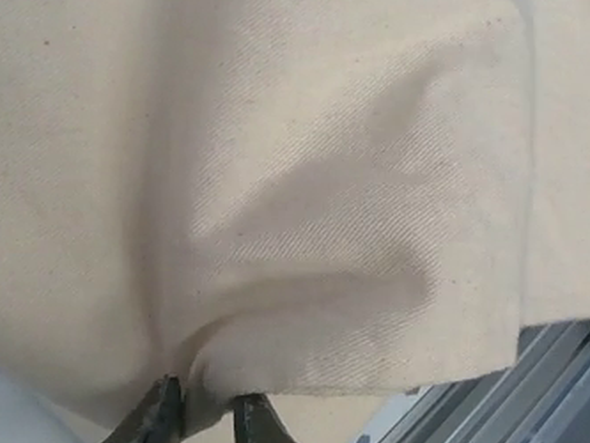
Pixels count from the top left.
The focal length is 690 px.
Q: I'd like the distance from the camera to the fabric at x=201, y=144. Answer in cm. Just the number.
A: 15.4
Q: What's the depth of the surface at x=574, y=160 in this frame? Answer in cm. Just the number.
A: 27.1
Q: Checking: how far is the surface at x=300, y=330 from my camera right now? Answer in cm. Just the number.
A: 14.6
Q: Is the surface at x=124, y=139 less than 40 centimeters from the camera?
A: Yes
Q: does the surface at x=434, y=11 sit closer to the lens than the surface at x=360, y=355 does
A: No
